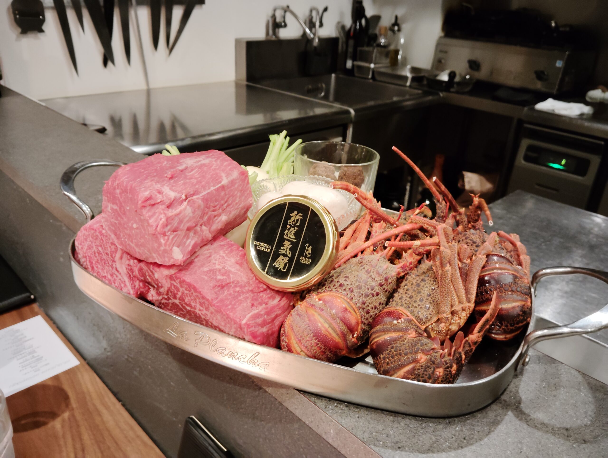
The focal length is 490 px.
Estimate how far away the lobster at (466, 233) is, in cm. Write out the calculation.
Endpoints: (398, 149), (489, 336)
Actual size ≈ 23.4 cm
Size in the image = √((489 − 398)² + (336 − 149)²) = 208 px
Distance = focal length × actual size ÷ size in the image = 490 × 23.4 ÷ 208 = 55.1 cm
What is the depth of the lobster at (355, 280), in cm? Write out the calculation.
Endpoints: (369, 192), (311, 357)
Actual size ≈ 18.4 cm
Size in the image = √((369 − 311)² + (357 − 192)²) = 175 px
Distance = focal length × actual size ÷ size in the image = 490 × 18.4 ÷ 175 = 51.5 cm
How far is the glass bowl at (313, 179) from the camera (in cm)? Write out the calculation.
Endpoints: (252, 193), (361, 207)
Actual size ≈ 14.5 cm
Size in the image = √((361 − 252)² + (207 − 193)²) = 110 px
Distance = focal length × actual size ÷ size in the image = 490 × 14.5 ÷ 110 = 64.6 cm
